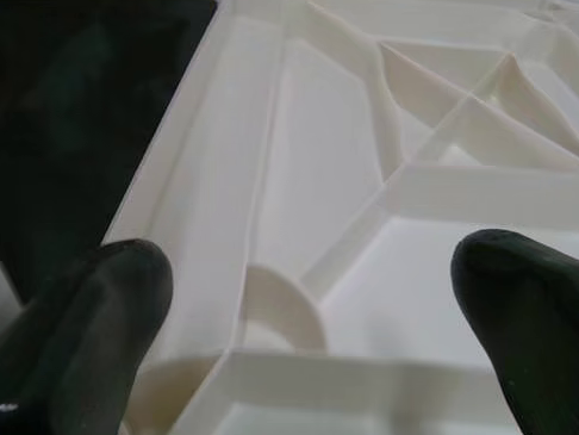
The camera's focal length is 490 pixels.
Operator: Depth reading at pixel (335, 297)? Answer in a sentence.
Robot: The estimated depth of pixel (335, 297) from the camera is 8.1in.
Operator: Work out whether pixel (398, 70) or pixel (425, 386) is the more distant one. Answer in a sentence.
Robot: In terms of distance to the camera, between pixel (398, 70) and pixel (425, 386) the larger belongs to pixel (398, 70).
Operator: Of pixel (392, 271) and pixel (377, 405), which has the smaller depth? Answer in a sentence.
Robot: Looking at pixel (392, 271) and pixel (377, 405), the camera sits closer to pixel (377, 405).
